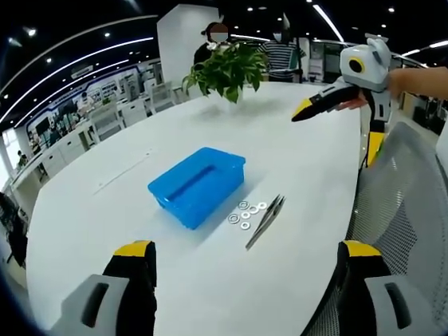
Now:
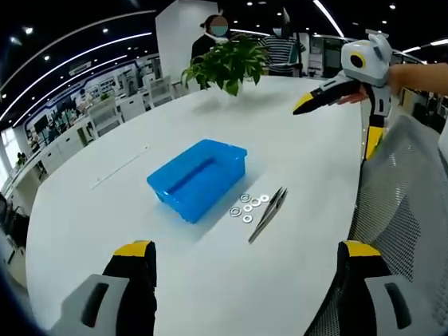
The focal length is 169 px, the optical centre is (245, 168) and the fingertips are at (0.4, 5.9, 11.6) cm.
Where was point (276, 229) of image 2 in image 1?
[274, 236]
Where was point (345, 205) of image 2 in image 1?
[341, 212]
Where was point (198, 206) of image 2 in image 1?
[197, 212]
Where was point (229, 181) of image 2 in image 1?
[228, 188]
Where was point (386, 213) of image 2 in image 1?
[384, 218]
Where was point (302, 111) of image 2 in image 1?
[301, 118]
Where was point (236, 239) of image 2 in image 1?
[234, 245]
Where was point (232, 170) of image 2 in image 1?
[231, 177]
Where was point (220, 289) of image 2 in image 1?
[218, 293]
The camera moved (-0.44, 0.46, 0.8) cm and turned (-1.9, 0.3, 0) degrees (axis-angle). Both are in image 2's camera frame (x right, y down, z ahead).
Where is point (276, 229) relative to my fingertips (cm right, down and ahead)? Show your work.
Match in image 1: (274, 236)
Lens distortion: small
With the camera's turn undone = (274, 236) rotated by (1.9, -0.3, 0) degrees = (273, 230)
Parallax in x = 273 - 276 = -3 px, too small to triangulate
Depth ≈ 23.5 cm
Right of the camera ≈ 4.6 cm
Down from the camera ≈ 9.0 cm
From the fingertips = (right, down, depth) - fingertips = (4.6, 9.0, 23.5) - (0.4, 5.9, 11.6) = (4.2, 3.1, 11.9) cm
Between the fingers? no
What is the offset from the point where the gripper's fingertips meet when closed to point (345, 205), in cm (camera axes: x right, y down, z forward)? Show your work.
Match in image 1: (341, 212)
Lens distortion: too large to triangulate
Depth ≈ 25.0 cm
Right of the camera ≈ 17.3 cm
Down from the camera ≈ 6.4 cm
From the fingertips = (right, down, depth) - fingertips = (17.3, 6.4, 25.0) - (0.4, 5.9, 11.6) = (16.9, 0.5, 13.4) cm
Between the fingers? no
